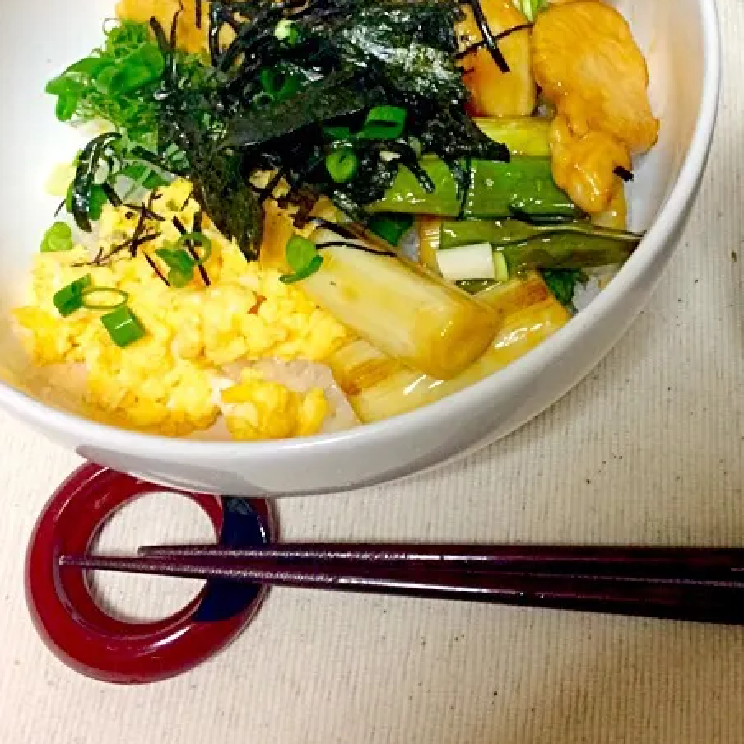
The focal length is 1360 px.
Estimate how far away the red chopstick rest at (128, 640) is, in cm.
31.3
